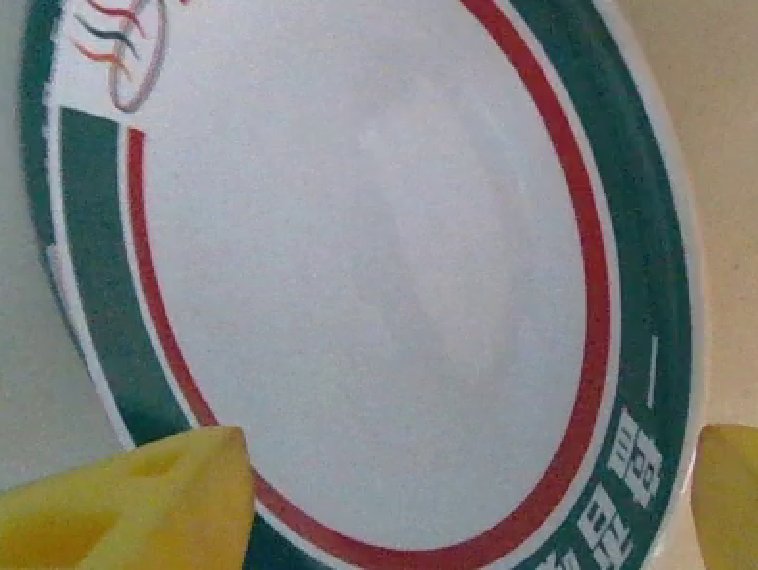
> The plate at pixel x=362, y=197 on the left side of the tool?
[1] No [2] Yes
[2]
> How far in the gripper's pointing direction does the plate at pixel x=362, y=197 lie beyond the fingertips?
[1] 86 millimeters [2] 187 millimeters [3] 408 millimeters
[1]
